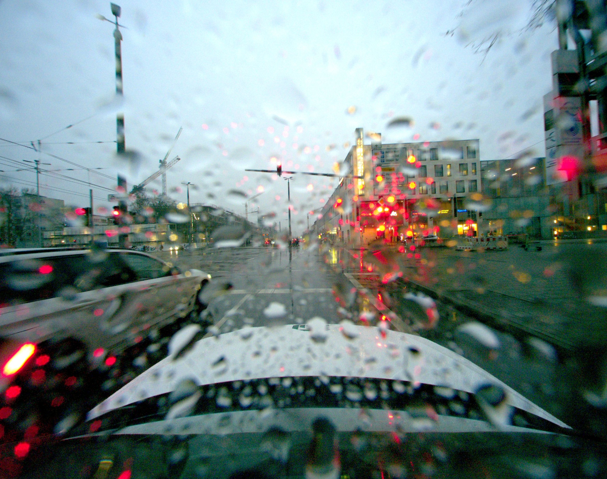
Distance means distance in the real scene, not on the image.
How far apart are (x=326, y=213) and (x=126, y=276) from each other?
57.5 meters

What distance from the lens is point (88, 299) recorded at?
2.38 metres

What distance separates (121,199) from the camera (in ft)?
43.1

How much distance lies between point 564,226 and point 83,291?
2944 inches

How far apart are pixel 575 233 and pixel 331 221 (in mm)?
46186

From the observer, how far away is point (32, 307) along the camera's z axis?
76.2 inches

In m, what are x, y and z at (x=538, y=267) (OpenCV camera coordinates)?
(8.57, 1.09, 8.44)

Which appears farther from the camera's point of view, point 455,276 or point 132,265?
point 455,276

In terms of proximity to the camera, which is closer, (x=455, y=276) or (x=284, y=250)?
(x=455, y=276)

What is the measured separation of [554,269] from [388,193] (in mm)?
7693

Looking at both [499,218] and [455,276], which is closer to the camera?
[455,276]

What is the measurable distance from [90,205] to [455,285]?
17.7m

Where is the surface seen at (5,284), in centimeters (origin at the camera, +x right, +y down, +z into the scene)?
(-254, 38, 191)

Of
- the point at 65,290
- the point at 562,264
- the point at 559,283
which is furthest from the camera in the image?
the point at 562,264

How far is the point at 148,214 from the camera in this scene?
13.9 metres

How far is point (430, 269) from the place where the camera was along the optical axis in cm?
966

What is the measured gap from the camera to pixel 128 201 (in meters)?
13.2

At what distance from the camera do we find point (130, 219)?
530 inches

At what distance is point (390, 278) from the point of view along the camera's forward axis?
864cm

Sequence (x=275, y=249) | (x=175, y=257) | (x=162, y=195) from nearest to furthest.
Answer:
(x=175, y=257)
(x=162, y=195)
(x=275, y=249)

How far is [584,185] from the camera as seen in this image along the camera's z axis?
32.3ft

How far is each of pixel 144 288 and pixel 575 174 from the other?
1851cm

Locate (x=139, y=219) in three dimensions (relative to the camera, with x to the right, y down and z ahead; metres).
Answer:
(-10.11, -1.08, 13.67)
